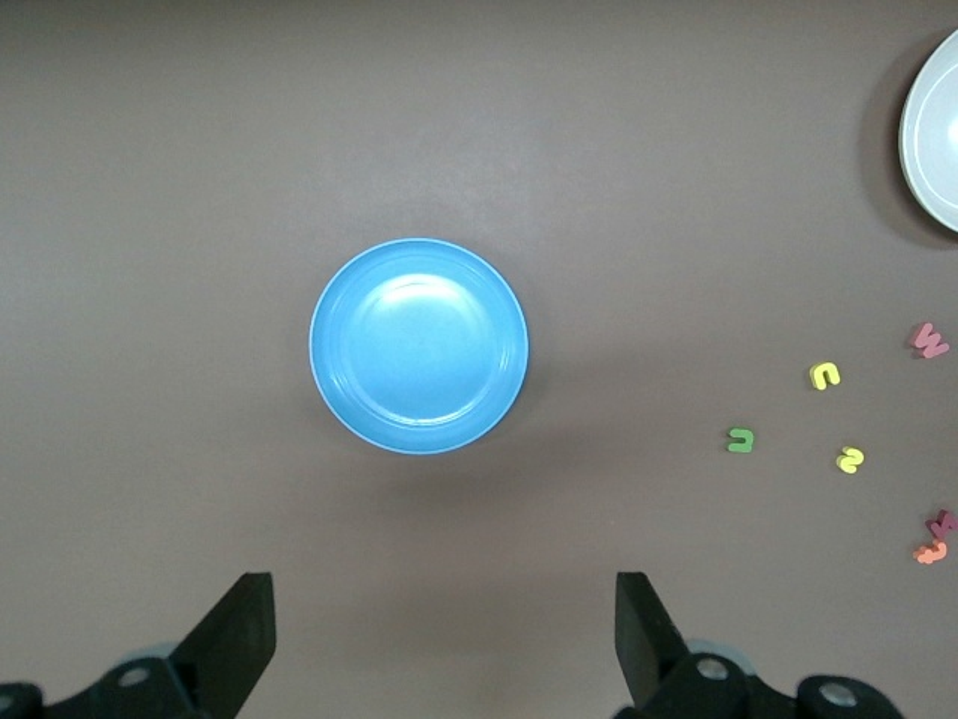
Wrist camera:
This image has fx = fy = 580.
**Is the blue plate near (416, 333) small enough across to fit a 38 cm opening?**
Yes

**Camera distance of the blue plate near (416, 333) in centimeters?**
54.3 cm

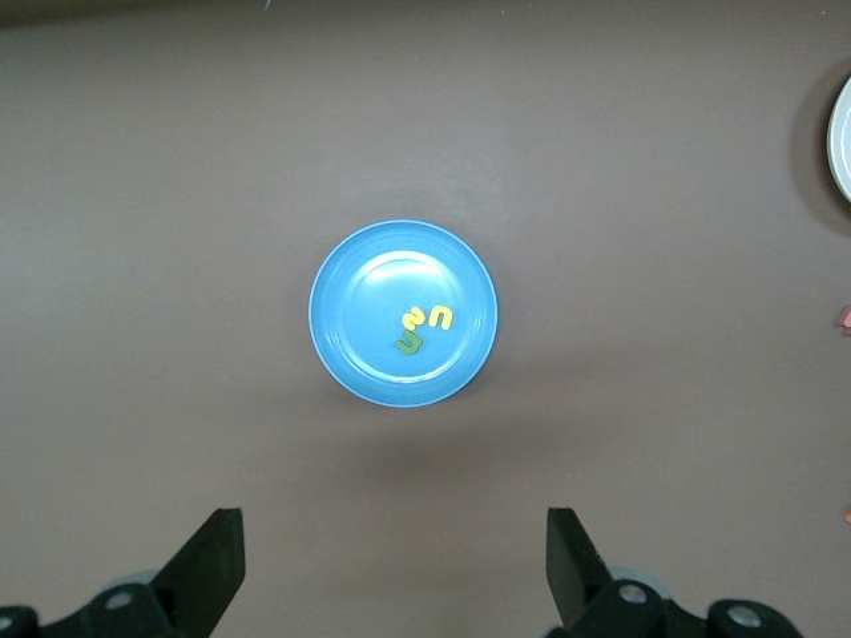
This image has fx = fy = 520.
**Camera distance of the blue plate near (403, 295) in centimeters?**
55.9 cm

